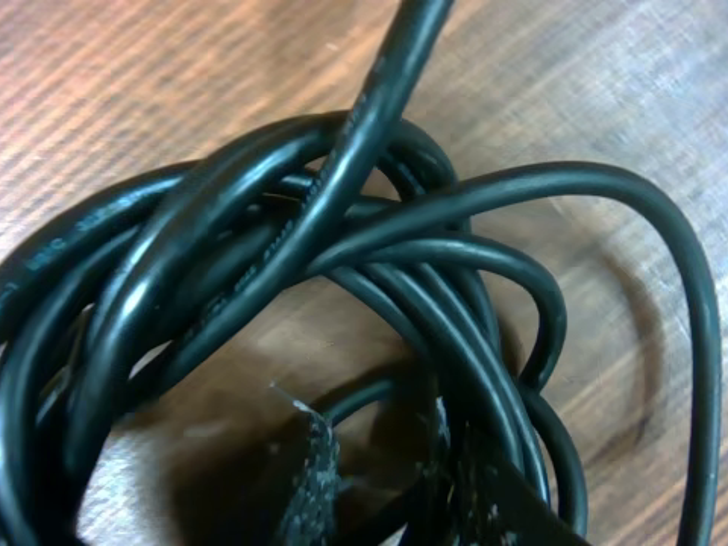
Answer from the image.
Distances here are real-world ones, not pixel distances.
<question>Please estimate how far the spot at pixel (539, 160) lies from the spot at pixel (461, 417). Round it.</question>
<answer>6 cm</answer>
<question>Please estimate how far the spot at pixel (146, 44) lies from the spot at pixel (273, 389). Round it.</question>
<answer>8 cm</answer>
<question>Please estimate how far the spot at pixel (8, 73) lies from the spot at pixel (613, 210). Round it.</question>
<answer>13 cm</answer>
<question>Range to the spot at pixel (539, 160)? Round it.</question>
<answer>11 cm</answer>
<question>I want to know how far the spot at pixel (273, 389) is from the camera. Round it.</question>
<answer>11 cm</answer>
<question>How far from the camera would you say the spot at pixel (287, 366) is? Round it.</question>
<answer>11 cm</answer>
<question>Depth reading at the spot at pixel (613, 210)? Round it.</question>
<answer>11 cm</answer>
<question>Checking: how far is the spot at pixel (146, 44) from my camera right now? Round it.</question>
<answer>10 cm</answer>
